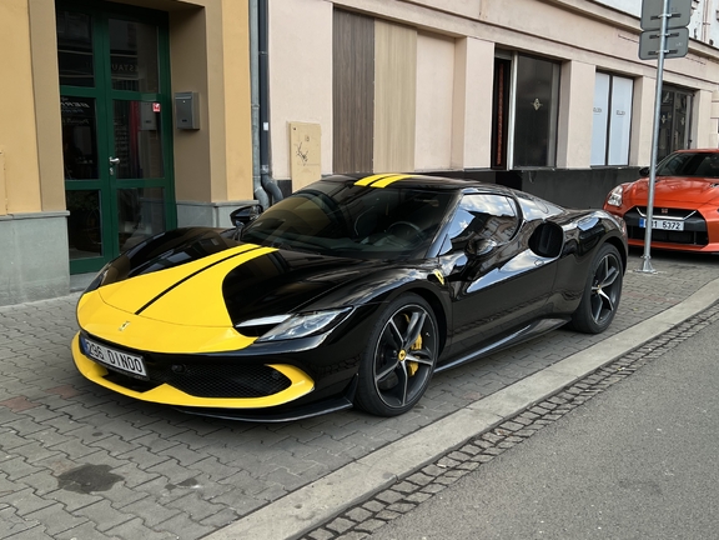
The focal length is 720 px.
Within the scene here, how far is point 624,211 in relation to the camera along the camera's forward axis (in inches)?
413

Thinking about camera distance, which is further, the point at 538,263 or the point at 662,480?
the point at 538,263

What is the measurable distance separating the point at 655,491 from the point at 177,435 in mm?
2422

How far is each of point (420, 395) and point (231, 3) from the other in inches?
240

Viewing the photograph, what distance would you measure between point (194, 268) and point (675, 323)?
4.71m

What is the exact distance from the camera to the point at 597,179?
55.9 ft

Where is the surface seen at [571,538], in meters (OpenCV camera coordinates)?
(0.88, 1.12, 3.03)

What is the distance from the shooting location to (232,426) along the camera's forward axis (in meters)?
3.99

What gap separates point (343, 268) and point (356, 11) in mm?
7404

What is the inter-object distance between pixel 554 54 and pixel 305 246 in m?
12.1

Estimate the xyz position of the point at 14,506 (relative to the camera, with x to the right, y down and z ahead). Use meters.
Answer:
(-1.48, 1.01, 3.05)

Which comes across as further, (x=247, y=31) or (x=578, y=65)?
(x=578, y=65)

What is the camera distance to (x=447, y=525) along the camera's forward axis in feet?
10.2

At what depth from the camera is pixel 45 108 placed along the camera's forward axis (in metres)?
6.80

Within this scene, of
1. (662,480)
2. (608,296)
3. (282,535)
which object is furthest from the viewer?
(608,296)

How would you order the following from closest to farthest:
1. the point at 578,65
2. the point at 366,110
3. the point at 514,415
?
the point at 514,415
the point at 366,110
the point at 578,65

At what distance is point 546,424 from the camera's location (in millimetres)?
4315

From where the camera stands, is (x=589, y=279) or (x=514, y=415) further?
(x=589, y=279)

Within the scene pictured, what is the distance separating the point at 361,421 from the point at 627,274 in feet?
20.3

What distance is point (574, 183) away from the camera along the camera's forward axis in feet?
53.1

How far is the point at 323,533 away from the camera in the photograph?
9.94 feet

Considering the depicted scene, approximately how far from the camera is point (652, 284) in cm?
868

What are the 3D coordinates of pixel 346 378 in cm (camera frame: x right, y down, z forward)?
(-7, 57, 380)
